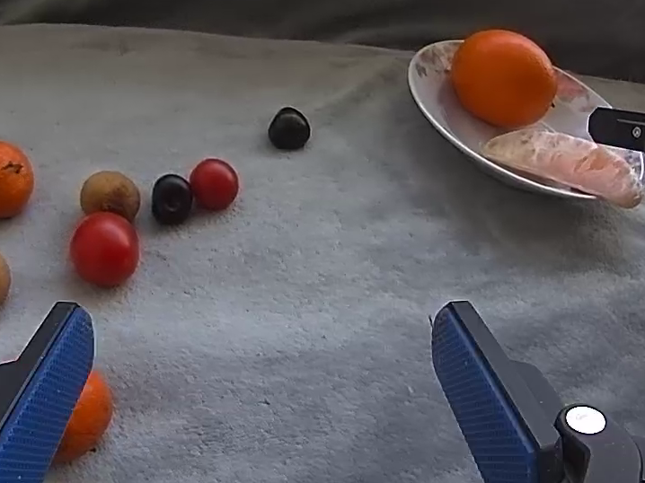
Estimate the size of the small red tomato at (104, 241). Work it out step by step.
Physical span: about 3.2 cm
Edges: (104, 212), (104, 286)
Apparent span = 286 - 212 = 74 px
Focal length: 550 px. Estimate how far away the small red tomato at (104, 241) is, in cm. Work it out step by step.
Depth = focal length * physical span / apparent span = 550 * 3.2 / 74 = 23.8 cm
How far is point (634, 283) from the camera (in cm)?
26.4
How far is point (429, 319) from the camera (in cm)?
23.5
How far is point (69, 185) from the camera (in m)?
0.273
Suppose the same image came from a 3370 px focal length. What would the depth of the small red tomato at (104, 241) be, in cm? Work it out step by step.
Depth = focal length * physical span / apparent span = 3370 * 3.2 / 74 = 145.7 cm
